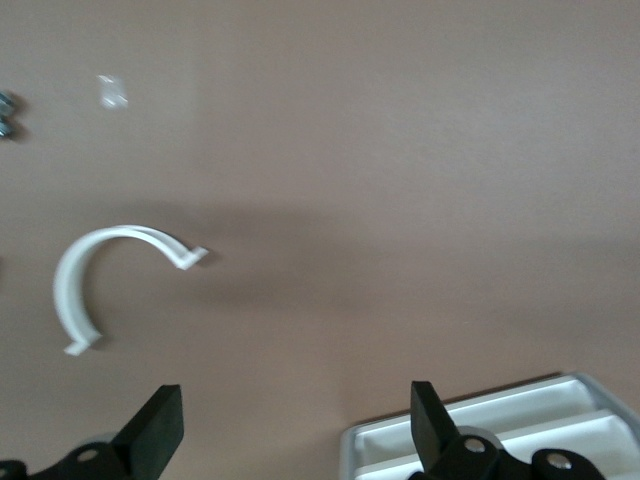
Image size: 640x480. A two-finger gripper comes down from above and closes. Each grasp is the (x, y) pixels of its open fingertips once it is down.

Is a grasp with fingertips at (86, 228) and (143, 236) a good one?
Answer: No

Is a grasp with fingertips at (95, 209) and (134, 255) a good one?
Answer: Yes

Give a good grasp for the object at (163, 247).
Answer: [[83, 231], [101, 253]]

